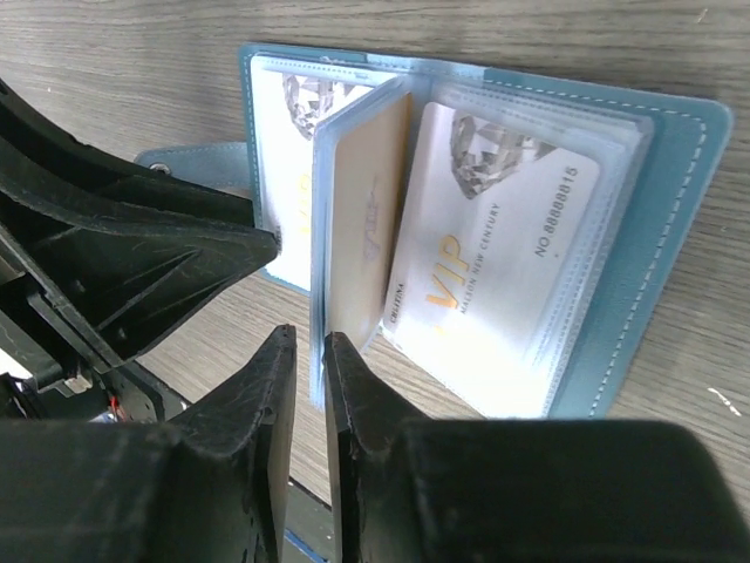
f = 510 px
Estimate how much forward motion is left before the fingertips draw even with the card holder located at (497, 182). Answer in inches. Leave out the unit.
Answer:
0.6
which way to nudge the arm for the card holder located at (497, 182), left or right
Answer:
right
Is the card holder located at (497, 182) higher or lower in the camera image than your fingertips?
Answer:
higher
